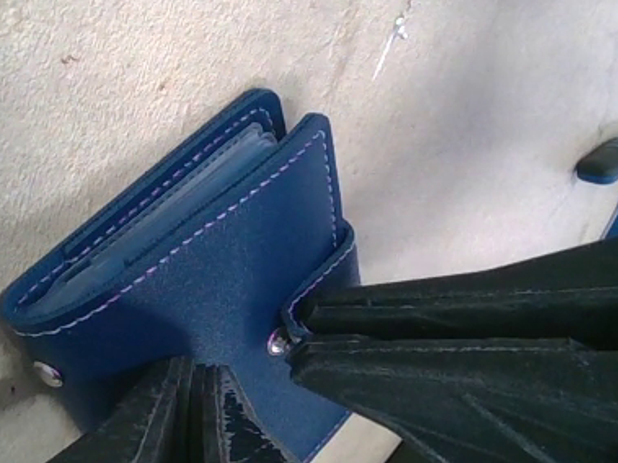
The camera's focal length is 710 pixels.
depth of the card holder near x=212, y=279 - 5.6 inches
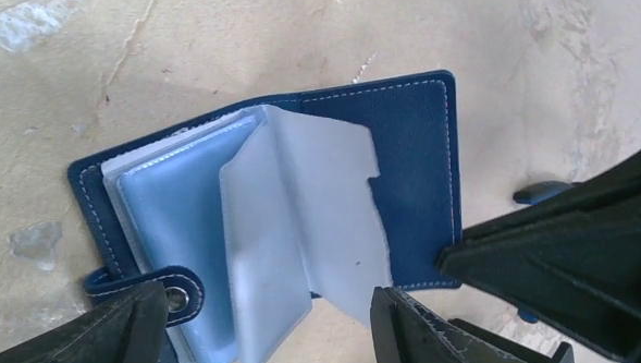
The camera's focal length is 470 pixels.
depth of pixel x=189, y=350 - 7.1 inches
